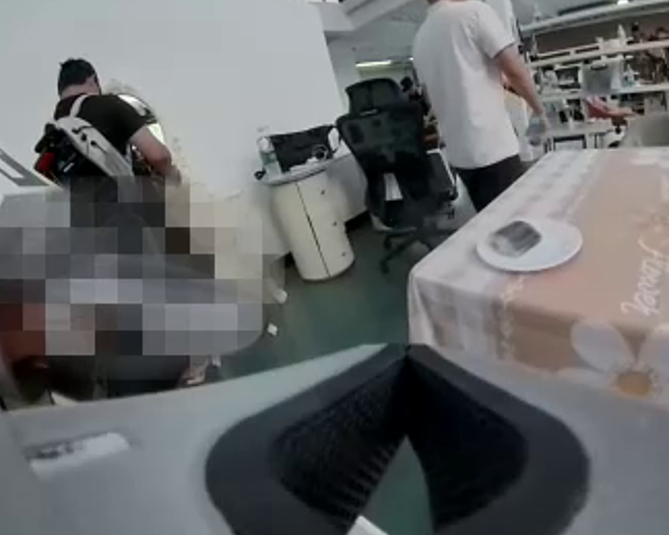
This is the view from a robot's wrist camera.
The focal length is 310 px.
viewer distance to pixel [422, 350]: 10 cm.
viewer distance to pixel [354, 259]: 231 cm.
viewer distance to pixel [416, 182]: 160 cm.
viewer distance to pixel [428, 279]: 43 cm.
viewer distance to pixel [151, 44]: 158 cm.
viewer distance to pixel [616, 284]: 26 cm.
